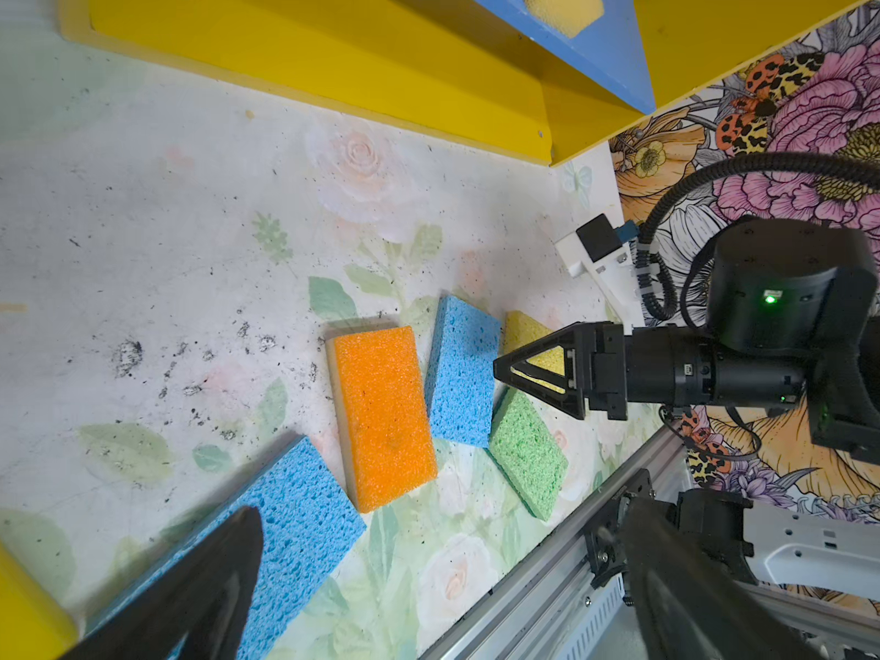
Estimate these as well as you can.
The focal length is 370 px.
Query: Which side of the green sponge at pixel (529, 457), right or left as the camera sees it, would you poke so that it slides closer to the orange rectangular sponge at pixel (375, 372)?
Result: right
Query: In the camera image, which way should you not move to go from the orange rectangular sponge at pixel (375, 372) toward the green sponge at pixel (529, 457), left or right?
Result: left
